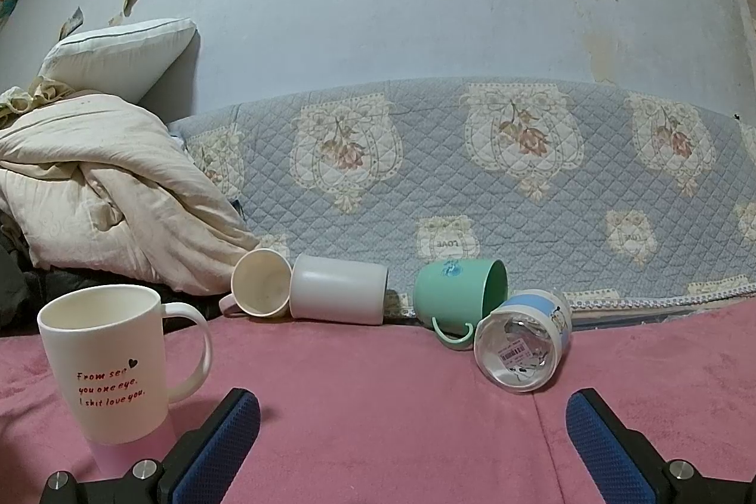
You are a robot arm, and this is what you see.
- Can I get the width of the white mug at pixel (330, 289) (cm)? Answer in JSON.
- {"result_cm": 7.2}
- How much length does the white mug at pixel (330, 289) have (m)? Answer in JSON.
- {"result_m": 0.109}
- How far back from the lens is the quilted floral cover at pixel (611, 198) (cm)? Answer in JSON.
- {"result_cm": 50.6}
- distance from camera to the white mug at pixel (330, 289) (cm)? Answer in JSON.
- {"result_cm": 41.0}
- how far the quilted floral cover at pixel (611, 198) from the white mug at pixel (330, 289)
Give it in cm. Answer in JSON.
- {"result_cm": 43.9}
